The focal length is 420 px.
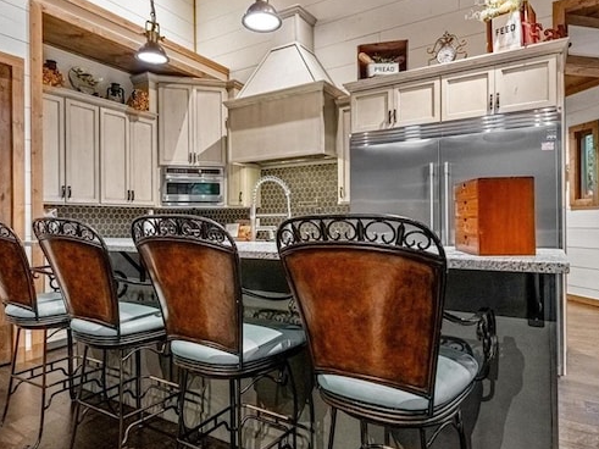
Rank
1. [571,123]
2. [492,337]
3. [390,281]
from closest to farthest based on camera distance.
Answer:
[390,281]
[492,337]
[571,123]

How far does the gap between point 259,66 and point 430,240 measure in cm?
411

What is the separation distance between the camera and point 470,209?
1.40 m

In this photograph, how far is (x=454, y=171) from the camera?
3232mm

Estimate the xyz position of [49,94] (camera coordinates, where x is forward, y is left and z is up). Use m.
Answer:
(3.87, 2.29, 1.19)

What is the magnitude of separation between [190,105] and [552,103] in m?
3.63

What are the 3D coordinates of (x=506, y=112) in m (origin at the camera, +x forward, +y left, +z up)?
(3.02, -1.50, 0.81)

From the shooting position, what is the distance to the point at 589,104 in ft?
19.6

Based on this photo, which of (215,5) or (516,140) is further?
(215,5)

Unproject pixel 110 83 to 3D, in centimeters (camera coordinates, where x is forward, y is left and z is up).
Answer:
(482, 216, 161)

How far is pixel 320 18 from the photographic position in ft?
15.8

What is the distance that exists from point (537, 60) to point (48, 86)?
4.09 m

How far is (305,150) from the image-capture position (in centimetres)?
408

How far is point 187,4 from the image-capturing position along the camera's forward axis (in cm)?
565

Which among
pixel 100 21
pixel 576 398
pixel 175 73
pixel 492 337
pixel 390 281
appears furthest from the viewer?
pixel 175 73

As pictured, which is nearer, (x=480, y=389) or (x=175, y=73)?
(x=480, y=389)

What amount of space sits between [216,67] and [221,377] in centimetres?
465

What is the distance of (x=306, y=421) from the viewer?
6.06 feet

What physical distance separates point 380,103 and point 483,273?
2481mm

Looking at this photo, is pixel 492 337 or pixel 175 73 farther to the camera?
pixel 175 73

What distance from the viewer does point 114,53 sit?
4.46m

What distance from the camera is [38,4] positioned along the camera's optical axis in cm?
367

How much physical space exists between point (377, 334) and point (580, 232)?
255 inches
